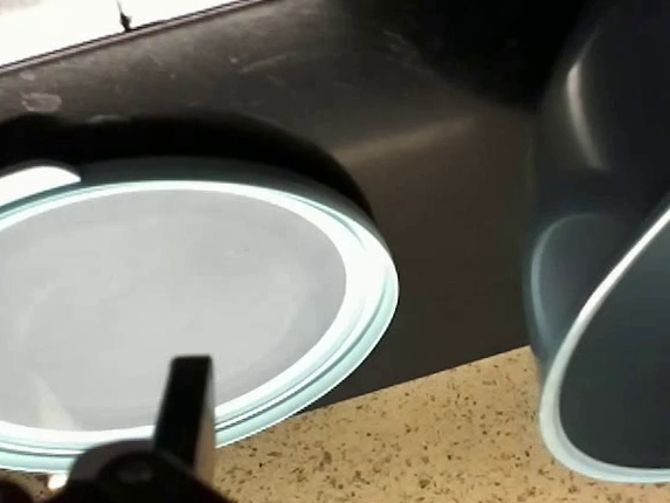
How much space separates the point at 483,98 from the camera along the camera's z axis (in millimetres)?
328

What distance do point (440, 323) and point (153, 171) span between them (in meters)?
0.225

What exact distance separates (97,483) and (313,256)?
0.843ft

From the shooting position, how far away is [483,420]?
534mm

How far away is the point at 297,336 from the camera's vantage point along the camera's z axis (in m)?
0.417

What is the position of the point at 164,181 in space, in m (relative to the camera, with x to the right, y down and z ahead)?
(-0.057, -0.023, 0.285)

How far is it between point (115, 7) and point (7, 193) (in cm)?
6.9

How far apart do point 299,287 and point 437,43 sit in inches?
5.18

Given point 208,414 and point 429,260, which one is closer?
point 208,414

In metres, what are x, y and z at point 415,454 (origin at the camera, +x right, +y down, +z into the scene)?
(0.049, 0.125, 0.523)

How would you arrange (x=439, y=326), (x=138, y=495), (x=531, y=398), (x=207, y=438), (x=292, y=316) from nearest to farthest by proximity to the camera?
(x=138, y=495), (x=207, y=438), (x=292, y=316), (x=439, y=326), (x=531, y=398)

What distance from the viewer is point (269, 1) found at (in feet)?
0.864

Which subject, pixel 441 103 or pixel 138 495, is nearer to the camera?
pixel 138 495

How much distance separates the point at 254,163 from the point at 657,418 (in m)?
0.168

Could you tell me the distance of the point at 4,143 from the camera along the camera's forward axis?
0.897 ft

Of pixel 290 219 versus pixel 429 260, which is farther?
pixel 429 260

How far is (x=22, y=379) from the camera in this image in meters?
0.373

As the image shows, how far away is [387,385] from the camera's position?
50.4 cm

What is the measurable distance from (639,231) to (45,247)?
213mm

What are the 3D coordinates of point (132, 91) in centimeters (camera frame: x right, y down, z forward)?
(-6.5, -5.1, 27.3)

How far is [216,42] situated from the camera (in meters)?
0.269

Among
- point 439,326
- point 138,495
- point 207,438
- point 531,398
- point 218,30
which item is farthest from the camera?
point 531,398

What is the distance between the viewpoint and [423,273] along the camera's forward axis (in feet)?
1.367
